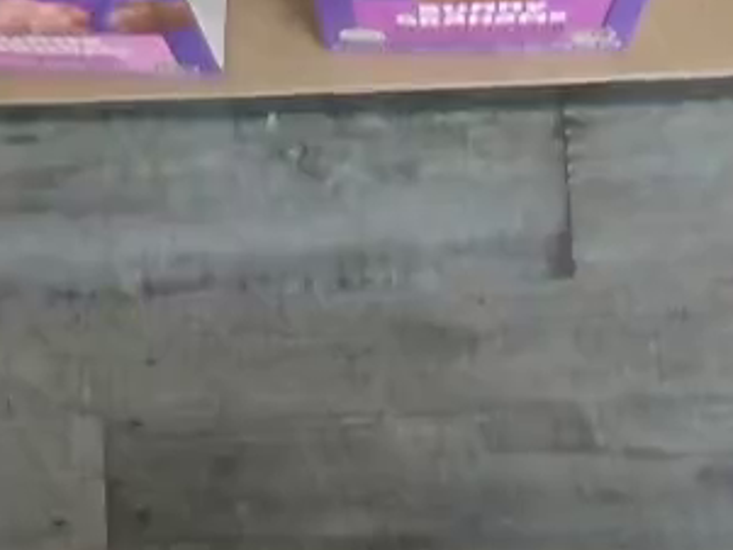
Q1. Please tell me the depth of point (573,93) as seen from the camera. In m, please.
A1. approx. 0.753 m

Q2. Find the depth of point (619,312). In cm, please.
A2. approx. 73.4 cm

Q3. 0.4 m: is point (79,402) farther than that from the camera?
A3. yes

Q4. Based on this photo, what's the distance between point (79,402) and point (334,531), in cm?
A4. approx. 14.5 cm

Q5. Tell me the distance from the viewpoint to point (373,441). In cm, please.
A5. approx. 72.9 cm

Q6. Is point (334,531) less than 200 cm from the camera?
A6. yes

